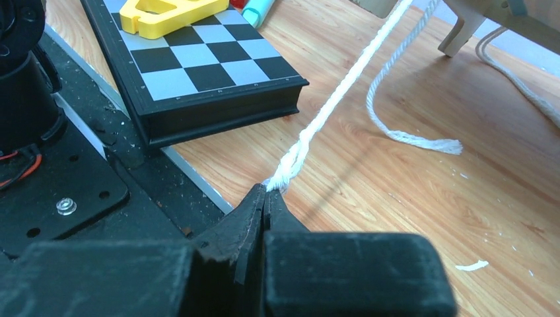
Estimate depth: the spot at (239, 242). 3.0 inches
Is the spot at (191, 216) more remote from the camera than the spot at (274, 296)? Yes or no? yes
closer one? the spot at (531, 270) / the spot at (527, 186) the spot at (531, 270)
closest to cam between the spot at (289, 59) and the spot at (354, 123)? the spot at (354, 123)
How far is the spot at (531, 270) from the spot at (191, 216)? 11.1 inches
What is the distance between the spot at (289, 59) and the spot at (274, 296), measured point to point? 14.8 inches
